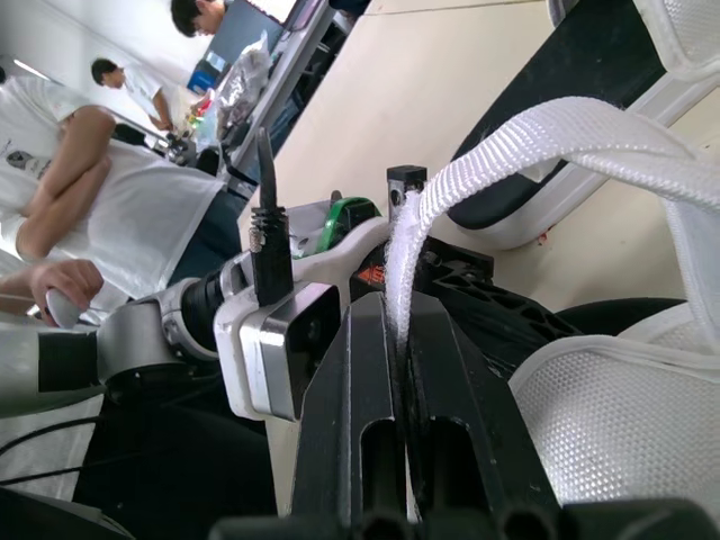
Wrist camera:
sensor-to-point 690,434 distance ... 0.089 m
the strap at pixel 529,129 depth ... 0.074 m
estimated depth of point 60,119 ... 0.972 m
the strap at pixel 529,129 to point 690,434 straight line ... 0.071 m
point 173,255 compared to point 335,217, nearer ... Point 335,217
